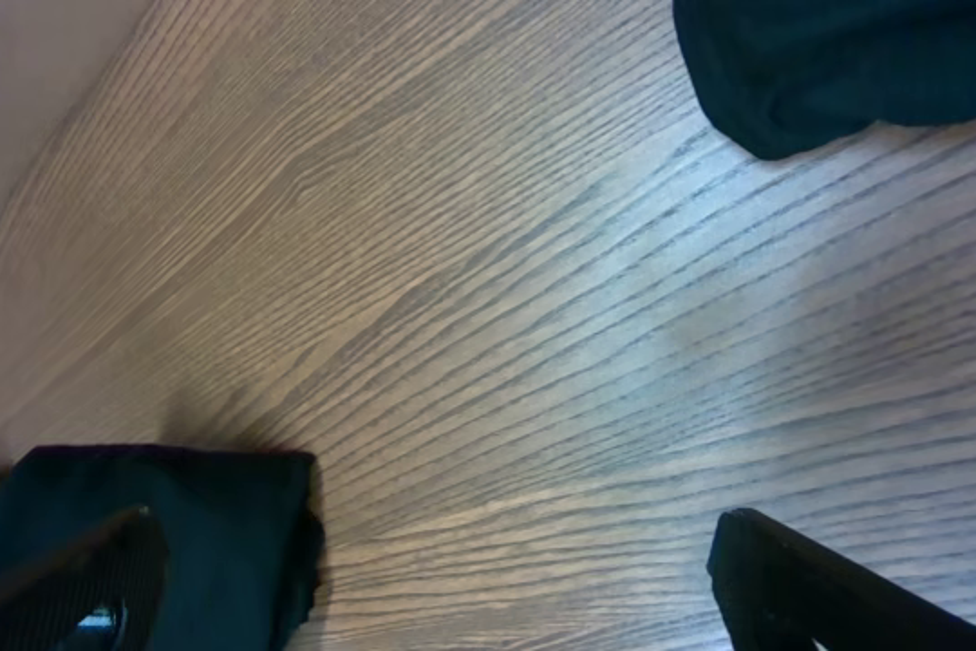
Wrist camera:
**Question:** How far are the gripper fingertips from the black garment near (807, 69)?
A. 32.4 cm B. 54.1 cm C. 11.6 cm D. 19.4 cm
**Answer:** D

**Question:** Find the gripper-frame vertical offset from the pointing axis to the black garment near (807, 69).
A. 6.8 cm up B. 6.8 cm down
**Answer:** A

